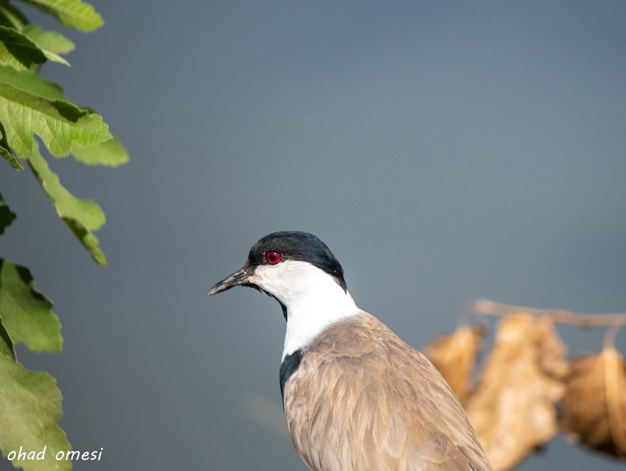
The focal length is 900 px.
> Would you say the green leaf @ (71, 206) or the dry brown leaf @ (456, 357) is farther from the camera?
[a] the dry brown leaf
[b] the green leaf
a
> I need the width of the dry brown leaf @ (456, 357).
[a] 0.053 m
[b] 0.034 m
b
